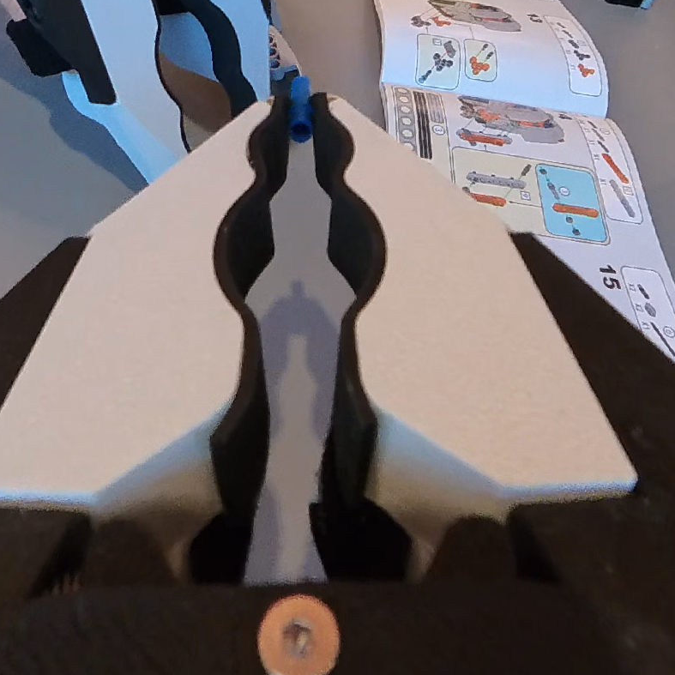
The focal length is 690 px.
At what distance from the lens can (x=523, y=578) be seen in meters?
0.069

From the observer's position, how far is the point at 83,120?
0.283m

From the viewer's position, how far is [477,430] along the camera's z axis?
0.075 meters

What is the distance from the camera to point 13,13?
22.0 cm

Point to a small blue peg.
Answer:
(300,114)
